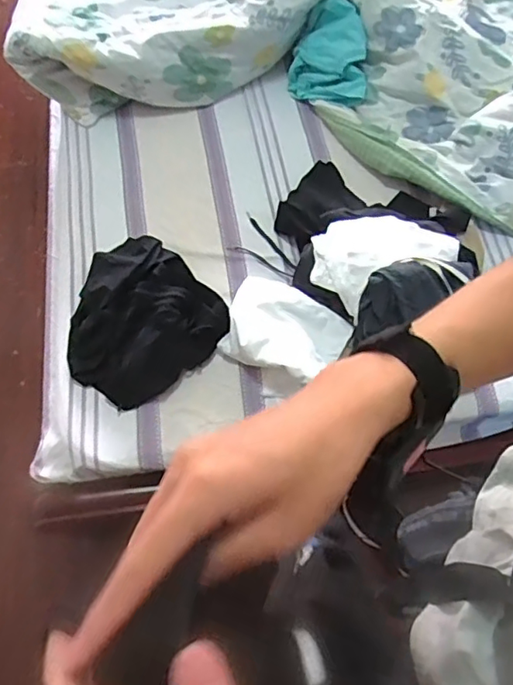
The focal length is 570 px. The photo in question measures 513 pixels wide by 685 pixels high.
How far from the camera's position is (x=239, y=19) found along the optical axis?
1249 millimetres

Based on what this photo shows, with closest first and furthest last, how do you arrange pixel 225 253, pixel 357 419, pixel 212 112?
pixel 357 419, pixel 225 253, pixel 212 112

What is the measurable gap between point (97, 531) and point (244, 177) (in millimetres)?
985

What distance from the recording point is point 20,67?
51.48 inches

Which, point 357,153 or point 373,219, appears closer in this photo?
point 373,219

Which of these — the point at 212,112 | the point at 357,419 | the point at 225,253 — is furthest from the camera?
the point at 212,112

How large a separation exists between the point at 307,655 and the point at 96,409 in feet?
2.674

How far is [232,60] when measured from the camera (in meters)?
1.307

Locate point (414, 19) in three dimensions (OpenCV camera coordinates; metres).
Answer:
(0.368, -0.750, 1.251)

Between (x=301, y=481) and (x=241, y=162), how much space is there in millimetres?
1163

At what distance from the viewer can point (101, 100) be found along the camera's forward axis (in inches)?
53.77

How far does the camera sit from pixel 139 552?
251 millimetres

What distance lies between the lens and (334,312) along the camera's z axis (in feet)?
3.562

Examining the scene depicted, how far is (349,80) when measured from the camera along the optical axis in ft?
4.313

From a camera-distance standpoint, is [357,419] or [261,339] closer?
[357,419]

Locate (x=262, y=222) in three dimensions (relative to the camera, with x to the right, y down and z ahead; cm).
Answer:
(1.3, -27.2, 125.5)

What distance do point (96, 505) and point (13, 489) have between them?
20.8 centimetres

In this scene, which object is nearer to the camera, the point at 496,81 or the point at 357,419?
the point at 357,419

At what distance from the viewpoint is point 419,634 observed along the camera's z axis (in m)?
0.547

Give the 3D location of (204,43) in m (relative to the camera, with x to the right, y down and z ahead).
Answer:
(-0.120, -0.694, 1.268)

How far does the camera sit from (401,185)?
1.254m

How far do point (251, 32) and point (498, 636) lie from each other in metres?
1.262

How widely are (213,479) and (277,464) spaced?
0.030 metres
